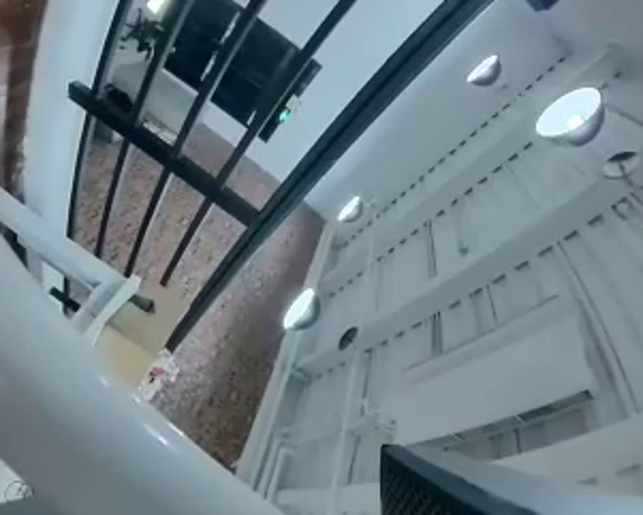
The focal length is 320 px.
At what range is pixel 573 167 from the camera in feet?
9.231

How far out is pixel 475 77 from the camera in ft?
12.220

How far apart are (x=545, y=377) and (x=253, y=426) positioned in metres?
4.319

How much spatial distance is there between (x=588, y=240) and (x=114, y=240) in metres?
5.613

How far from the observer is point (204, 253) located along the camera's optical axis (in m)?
5.260

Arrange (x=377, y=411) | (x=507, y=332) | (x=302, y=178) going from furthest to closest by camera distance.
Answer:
(x=377, y=411)
(x=507, y=332)
(x=302, y=178)

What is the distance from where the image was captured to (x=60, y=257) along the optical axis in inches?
25.86

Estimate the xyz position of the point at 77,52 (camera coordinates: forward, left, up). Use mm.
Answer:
(882, 843, 746)

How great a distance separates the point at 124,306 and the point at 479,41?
5.759m

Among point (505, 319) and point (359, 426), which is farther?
point (359, 426)

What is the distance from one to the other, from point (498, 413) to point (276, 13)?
18.836 feet

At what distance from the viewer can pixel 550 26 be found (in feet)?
11.781

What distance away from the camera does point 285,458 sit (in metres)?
3.890

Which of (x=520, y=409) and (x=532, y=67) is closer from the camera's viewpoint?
(x=520, y=409)

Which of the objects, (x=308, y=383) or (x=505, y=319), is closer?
(x=505, y=319)

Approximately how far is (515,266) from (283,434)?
12.785 ft

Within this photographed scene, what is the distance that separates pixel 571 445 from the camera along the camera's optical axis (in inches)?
49.51

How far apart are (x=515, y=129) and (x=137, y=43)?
6.177 metres

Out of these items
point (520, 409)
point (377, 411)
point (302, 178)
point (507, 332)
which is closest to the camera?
point (302, 178)

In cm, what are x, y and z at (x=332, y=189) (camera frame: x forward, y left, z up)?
(685.7, -22.9, 146.3)

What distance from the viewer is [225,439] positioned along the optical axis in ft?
14.126

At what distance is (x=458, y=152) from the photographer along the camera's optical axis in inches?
213.06

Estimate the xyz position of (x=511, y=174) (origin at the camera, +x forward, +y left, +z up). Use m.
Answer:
(3.743, -2.387, 1.082)
